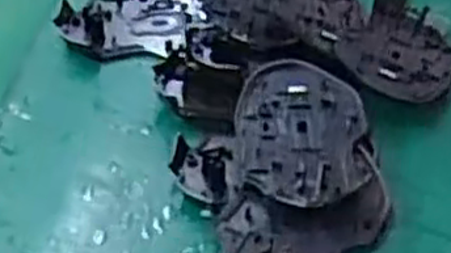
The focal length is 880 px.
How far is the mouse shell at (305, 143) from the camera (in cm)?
51.4
